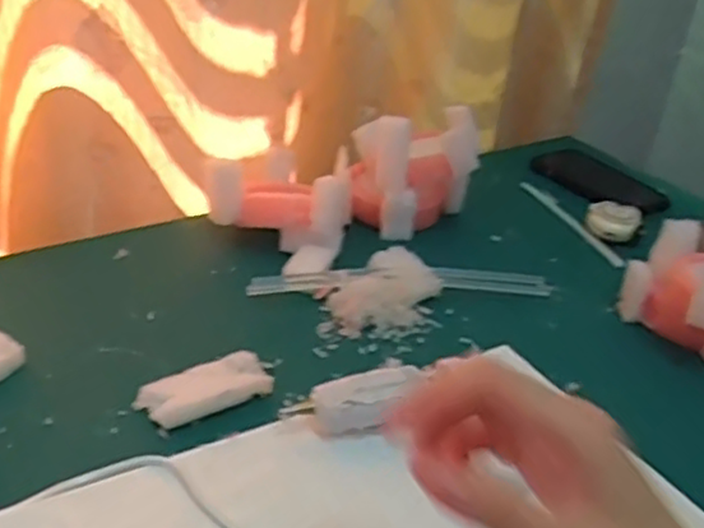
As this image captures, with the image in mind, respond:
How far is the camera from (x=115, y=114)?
72.7 cm

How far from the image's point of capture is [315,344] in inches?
23.88

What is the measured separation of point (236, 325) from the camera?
605 millimetres

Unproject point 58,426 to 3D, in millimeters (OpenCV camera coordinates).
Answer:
(-194, 107, 509)

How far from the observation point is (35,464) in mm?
481

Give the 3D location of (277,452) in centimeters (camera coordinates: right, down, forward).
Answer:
(-4.7, 11.8, 48.9)

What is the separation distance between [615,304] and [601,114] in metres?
0.689

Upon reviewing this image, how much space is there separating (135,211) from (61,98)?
0.410 ft

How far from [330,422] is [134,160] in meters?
0.377

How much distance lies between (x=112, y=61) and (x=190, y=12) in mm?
90

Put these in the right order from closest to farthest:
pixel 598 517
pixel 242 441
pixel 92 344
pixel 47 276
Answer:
pixel 598 517
pixel 242 441
pixel 92 344
pixel 47 276

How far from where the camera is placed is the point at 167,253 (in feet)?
2.300

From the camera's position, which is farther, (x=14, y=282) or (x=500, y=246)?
(x=500, y=246)

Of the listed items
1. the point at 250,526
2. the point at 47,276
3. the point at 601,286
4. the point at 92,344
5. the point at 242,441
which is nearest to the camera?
the point at 250,526

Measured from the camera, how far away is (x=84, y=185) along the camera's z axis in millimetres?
753

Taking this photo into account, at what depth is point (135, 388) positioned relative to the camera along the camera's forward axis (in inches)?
21.50

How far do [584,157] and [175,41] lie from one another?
0.514 m

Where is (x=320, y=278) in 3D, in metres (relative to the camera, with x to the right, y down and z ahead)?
(-0.026, 0.012, 0.646)

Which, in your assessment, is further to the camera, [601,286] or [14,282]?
[601,286]

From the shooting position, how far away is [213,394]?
0.519m

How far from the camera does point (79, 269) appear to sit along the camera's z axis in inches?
26.18

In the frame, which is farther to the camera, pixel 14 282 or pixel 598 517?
pixel 14 282

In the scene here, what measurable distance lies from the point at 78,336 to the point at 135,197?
0.208m
